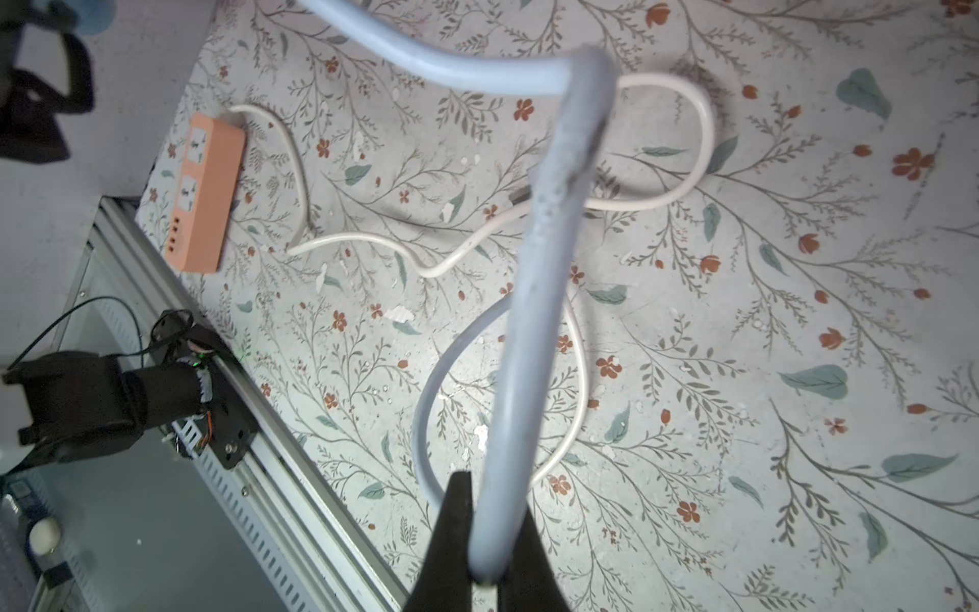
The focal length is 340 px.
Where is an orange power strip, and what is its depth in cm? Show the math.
Position in the image: (215, 141)
Edges: (189, 271), (220, 120)
Apparent span = sqrt((220 - 189)**2 + (271 - 120)**2) = 154 px
Physical span ~ 15.7 cm
Depth = focal length * physical span / apparent span = 340 * 15.7 / 154 = 34.7 cm
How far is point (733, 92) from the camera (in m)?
0.226
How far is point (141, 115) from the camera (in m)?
0.473
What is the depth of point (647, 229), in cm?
24.6
